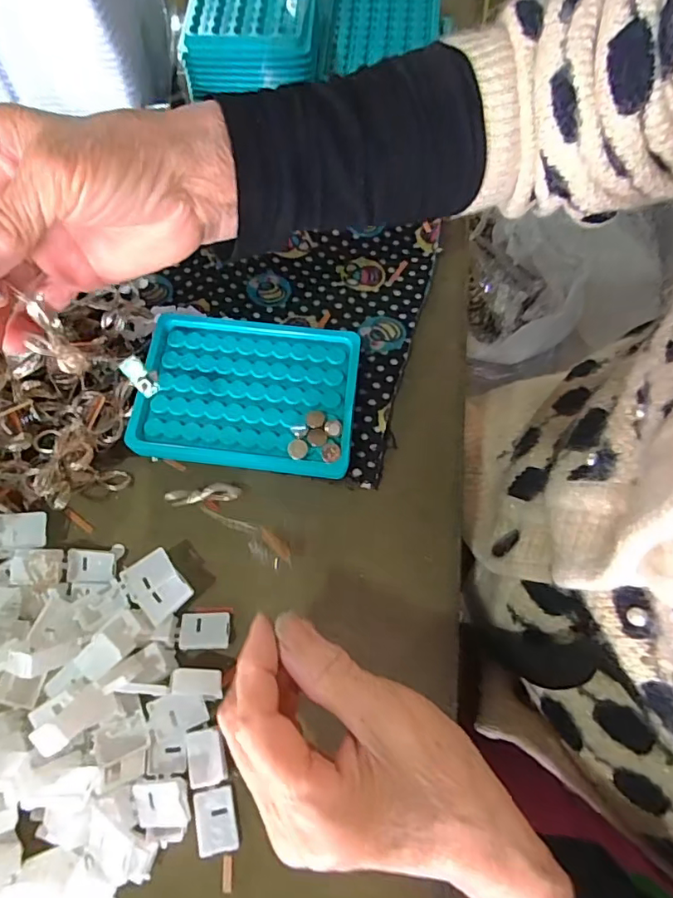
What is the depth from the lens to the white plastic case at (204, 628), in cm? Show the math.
Edges: (178, 631), (231, 631)
Real size across the view ≈ 2.9 cm
Size in the image = 231 - 178 = 53 px
Focal length ≈ 530 px
Depth = focal length * real size / size in the image = 530 * 2.9 / 53 = 29.0 cm
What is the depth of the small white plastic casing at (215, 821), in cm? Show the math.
Edges: (212, 787), (221, 855)
Real size across the view ≈ 3.3 cm
Size in the image = sqrt((221 - 212)^2 + (855 - 787)^2) = 69 px
Depth = focal length * real size / size in the image = 530 * 3.3 / 69 = 25.3 cm
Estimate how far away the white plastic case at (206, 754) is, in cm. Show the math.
Edges: (199, 729), (209, 787)
Real size across the view ≈ 2.9 cm
Size in the image = sqrt((209 - 199)^2 + (787 - 729)^2) = 59 px
Depth = focal length * real size / size in the image = 530 * 2.9 / 59 = 26.1 cm
